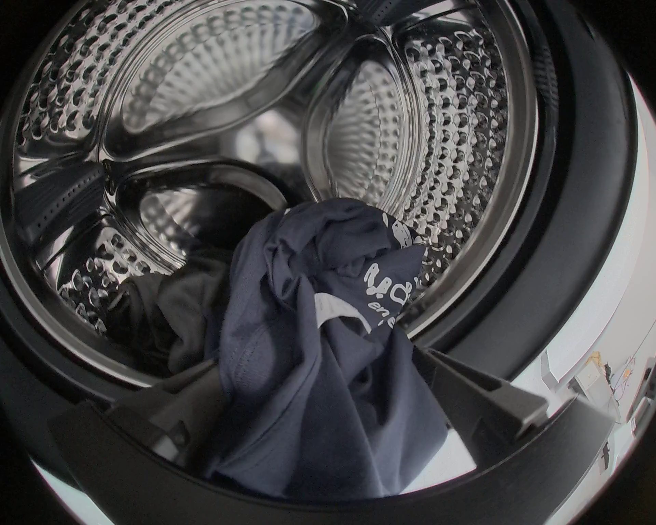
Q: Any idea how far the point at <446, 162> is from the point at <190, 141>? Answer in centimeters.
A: 35.4 centimeters.
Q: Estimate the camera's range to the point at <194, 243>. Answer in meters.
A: 0.246 meters.
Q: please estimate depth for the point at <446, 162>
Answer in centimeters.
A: 22.3 centimeters.
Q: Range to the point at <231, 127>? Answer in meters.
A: 0.155 meters.
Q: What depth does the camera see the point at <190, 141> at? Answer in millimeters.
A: 150 millimeters.
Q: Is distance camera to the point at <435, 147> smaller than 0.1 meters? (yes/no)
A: No.
